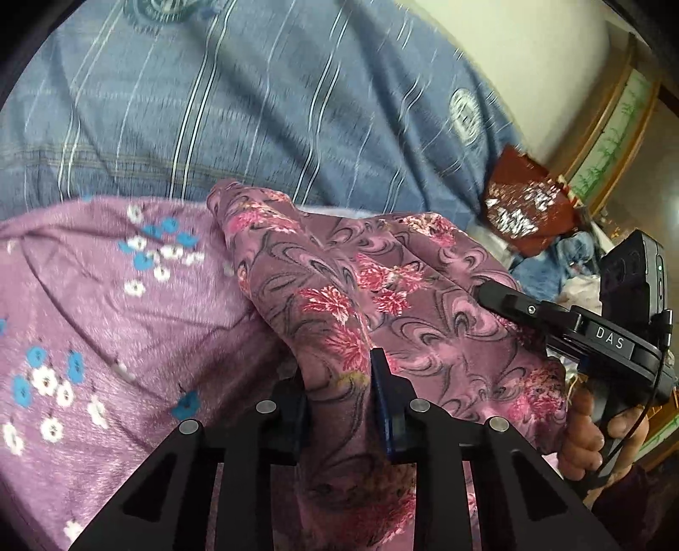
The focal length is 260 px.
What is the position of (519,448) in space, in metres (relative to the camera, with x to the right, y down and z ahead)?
(0.053, 0.047, 0.054)

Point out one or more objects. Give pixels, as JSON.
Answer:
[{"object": "floral garment", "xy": [382, 297]}]

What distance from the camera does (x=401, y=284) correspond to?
0.590 ft

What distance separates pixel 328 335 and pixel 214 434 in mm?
56

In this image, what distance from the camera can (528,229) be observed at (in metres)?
0.462

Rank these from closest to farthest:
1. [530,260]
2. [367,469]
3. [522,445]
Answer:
[522,445] < [367,469] < [530,260]

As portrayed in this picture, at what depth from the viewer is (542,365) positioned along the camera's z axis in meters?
0.141

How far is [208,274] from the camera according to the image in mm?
175

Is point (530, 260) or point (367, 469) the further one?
point (530, 260)

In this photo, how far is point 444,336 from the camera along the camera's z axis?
0.509ft

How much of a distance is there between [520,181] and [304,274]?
21.54 inches

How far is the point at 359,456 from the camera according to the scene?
0.079 metres

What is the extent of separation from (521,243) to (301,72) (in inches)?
21.46

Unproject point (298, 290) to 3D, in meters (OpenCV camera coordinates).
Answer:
(-0.018, 0.001, 0.108)

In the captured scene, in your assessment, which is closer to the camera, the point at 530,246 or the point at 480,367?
the point at 480,367

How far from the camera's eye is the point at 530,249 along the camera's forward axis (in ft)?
1.549

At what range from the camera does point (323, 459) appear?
8.0 centimetres

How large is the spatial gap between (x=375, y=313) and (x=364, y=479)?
10.1 centimetres
